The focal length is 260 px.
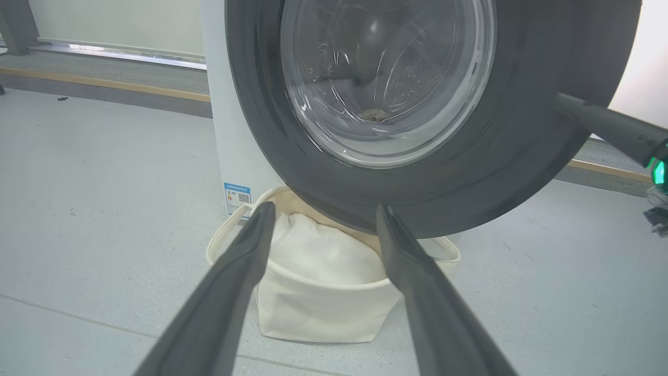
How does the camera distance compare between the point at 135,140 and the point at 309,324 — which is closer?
the point at 309,324

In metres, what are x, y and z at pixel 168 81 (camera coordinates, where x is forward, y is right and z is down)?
(1.256, -0.808, -0.497)

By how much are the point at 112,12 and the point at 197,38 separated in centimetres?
44.9

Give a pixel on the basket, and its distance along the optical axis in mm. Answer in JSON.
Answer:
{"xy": [313, 313], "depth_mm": 420}

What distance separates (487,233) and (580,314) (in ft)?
0.95

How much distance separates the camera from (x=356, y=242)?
605mm

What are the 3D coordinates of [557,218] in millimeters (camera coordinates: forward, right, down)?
(909, 824, 133)

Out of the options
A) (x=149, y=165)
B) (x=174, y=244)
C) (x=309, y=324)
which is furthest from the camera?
(x=149, y=165)

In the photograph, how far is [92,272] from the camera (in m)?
0.57

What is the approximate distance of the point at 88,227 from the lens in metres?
0.68

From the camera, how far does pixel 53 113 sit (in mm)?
1182

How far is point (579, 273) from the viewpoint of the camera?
71.7 centimetres

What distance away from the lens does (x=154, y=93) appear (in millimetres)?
1261

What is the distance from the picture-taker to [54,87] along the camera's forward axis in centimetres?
131.5

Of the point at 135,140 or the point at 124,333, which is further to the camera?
the point at 135,140

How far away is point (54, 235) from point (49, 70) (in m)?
1.28

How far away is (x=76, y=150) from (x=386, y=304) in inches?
49.13

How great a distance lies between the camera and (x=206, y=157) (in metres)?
1.00
